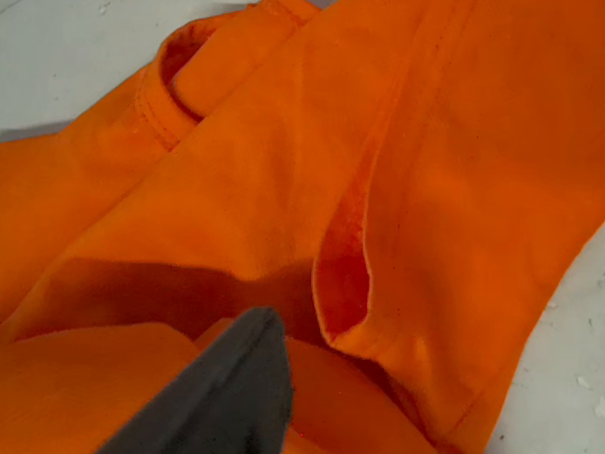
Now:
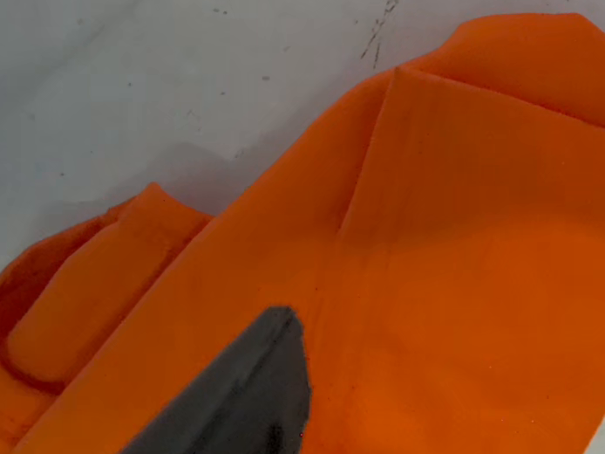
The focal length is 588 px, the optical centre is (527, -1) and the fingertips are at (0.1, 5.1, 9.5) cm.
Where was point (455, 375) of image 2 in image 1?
[499, 152]
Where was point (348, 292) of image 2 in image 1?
[420, 75]
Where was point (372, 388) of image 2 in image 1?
[433, 149]
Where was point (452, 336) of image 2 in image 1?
[499, 121]
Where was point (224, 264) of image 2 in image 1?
[329, 43]
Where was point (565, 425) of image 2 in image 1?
[585, 205]
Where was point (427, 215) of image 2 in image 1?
[488, 24]
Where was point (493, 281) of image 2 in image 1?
[537, 83]
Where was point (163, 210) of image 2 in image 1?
[288, 2]
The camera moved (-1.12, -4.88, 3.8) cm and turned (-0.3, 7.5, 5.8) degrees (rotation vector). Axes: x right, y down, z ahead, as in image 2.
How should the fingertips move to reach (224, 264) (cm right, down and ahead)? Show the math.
In image 1: (329, 43)
Lens distortion: small
Corrected for the turn = (329, 43) rotated by (0.3, -7.5, -5.8) degrees = (245, 67)
Shift in y = 67 - 264 = -197 px
Pixels from centre = 67 - (-1) = 68 px
Depth = (focal length * move down - pixels from centre * move ahead) / shift = (588 * (-4.88) - 68 * 3.8) / (-197) = (-2869.44 - 258.4) / (-197) = -3127.84 / (-197) = 15.9 cm
Right of the camera ≈ -8.2 cm
Down from the camera ≈ 6.7 cm
From the fingertips = (right, down, depth) - fingertips = (-8.2, 6.7, 15.9) - (0.1, 5.1, 9.5) = (-8.3, 1.6, 6.4) cm
If I closed now, would that point be between the fingertips? no
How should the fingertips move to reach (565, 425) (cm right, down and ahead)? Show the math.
In image 1: (585, 205)
Lens distortion: small
Corrected for the turn = (585, 205) rotated by (0.3, -7.5, -5.8) degrees = (528, 197)
Shift in y = 197 - 425 = -228 px
Pixels from centre = 197 - (-1) = 198 px
Depth = (focal length * move down - pixels from centre * move ahead) / shift = (588 * (-4.88) - 198 * 3.8) / (-228) = (-2869.44 - 752.4) / (-228) = -3621.84 / (-228) = 15.9 cm
Right of the camera ≈ 1.0 cm
Down from the camera ≈ 10.8 cm
From the fingertips = (right, down, depth) - fingertips = (1.0, 10.8, 15.9) - (0.1, 5.1, 9.5) = (0.9, 5.7, 6.4) cm
If I closed now, would that point be between the fingertips? no
